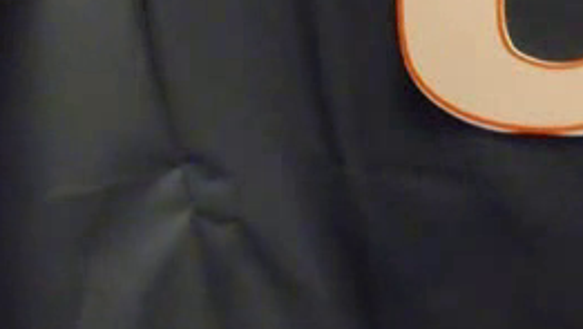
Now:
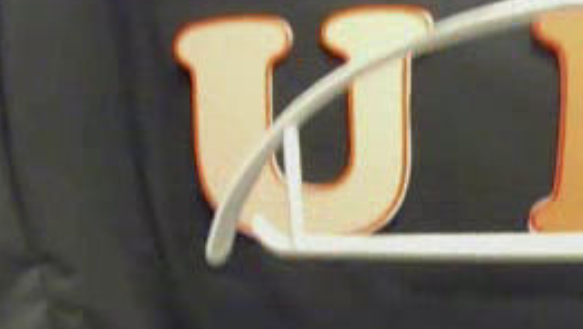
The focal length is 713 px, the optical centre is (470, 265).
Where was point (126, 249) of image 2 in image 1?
[290, 149]
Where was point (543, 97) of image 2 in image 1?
out of view
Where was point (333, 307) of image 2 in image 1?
[561, 216]
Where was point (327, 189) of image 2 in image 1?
[577, 63]
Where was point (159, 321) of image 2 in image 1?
[326, 238]
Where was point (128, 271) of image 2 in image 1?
[291, 177]
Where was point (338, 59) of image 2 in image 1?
out of view
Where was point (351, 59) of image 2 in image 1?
out of view
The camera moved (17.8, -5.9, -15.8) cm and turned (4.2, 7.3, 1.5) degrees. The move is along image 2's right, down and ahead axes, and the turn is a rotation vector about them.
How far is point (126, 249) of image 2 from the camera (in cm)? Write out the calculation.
Same point in image 1: (290, 149)
Lens distortion: too large to triangulate
Depth ≈ 89.2 cm
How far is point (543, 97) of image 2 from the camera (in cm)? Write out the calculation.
Same point in image 1: out of view, so can't triangulate
Depth ≈ 74.9 cm
